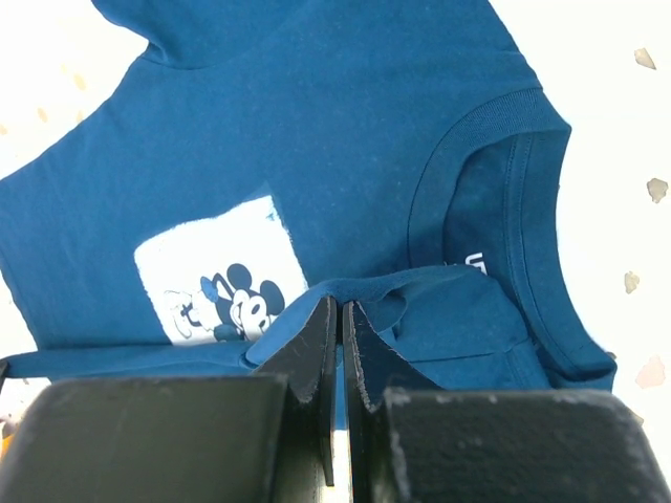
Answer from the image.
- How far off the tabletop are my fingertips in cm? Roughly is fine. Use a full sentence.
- The tool tip's height over the tabletop is 12 cm.
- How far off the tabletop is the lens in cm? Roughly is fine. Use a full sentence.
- The camera is 24 cm above the tabletop.
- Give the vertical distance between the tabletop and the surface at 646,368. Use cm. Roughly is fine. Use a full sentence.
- Measured up from the tabletop, the surface at 646,368 is at 0 cm.
